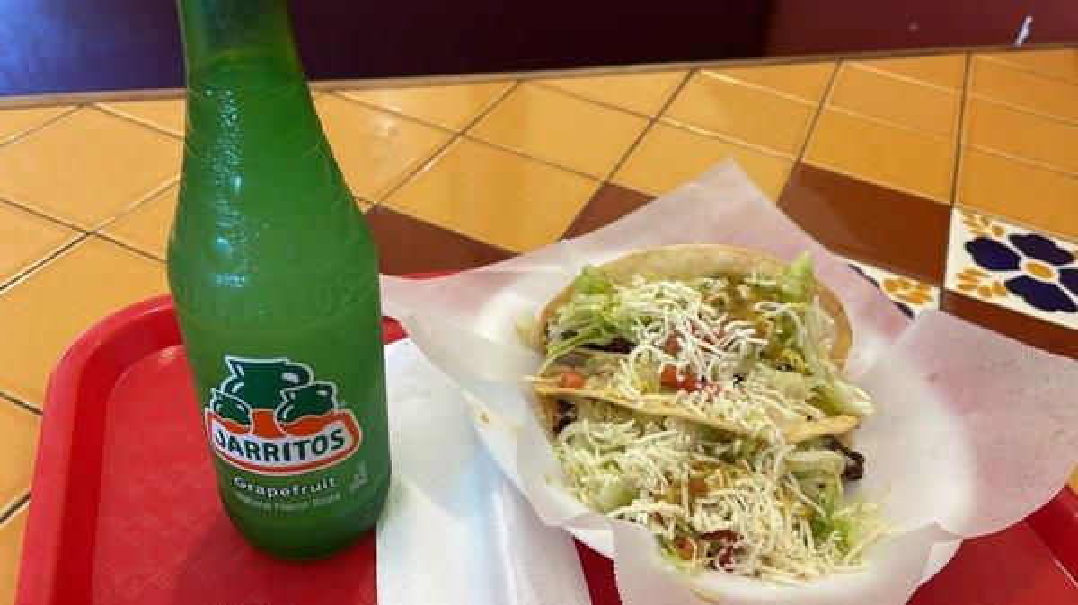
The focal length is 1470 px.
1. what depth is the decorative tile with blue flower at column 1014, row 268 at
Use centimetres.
I'd estimate 73.3 centimetres.
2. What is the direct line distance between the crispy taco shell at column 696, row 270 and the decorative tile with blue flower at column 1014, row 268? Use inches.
Around 7.9 inches.
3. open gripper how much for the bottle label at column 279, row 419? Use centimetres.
About 4.0 centimetres.
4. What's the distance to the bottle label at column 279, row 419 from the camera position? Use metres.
0.493 metres from the camera.
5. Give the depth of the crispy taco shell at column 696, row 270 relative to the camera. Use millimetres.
The crispy taco shell at column 696, row 270 sits about 628 millimetres away.
